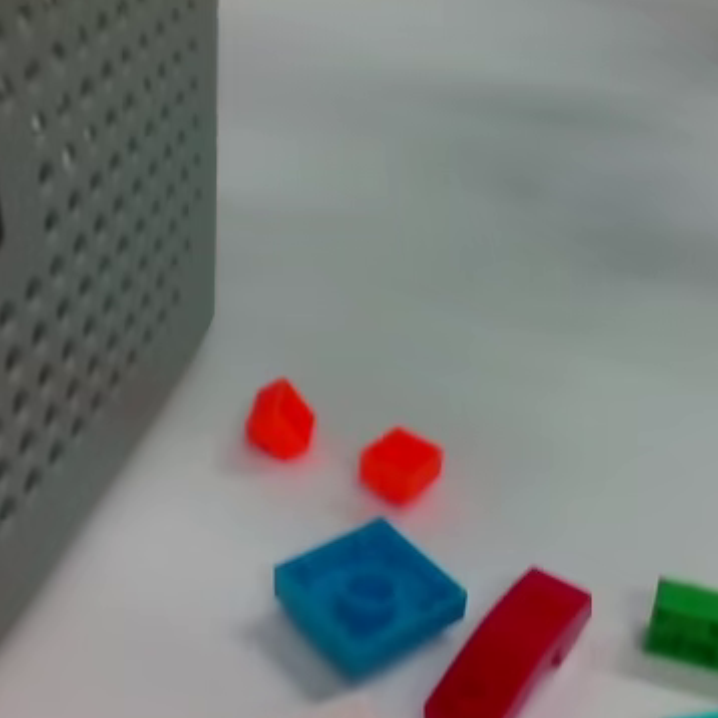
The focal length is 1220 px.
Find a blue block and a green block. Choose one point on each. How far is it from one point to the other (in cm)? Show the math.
Blue block: pixel (366, 596), depth ≈ 27.9 cm
Green block: pixel (698, 626), depth ≈ 26.9 cm
Gap in the image plane ≈ 7.3 cm
Depth gap = 27.9 − 26.9 = 1.0 cm
Distance = √(gap in the image plane² + depth gap²) = √(7.3² + 1.0²) = 7.4 cm
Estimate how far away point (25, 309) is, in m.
0.238
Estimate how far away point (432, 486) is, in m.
0.322
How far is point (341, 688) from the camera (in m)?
0.263
